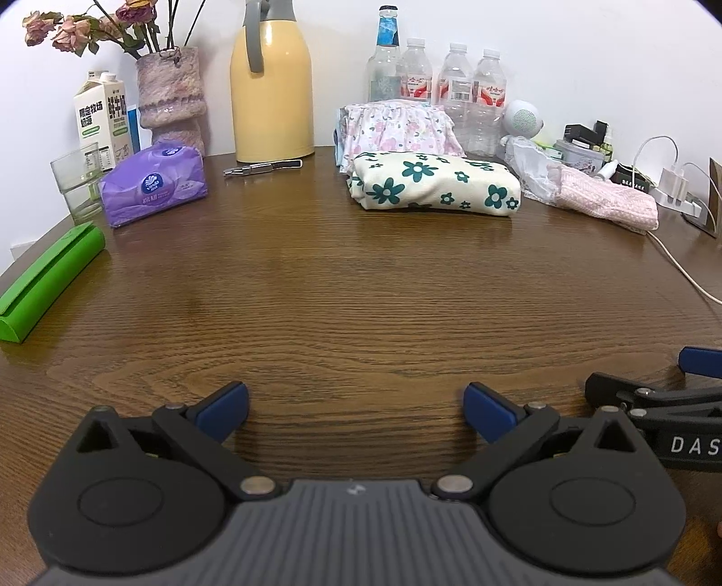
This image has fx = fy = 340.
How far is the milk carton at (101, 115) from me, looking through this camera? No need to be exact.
34 cm
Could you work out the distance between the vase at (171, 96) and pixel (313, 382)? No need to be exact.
57 cm
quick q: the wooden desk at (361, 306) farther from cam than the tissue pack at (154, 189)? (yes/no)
no
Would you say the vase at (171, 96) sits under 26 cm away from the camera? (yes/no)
no
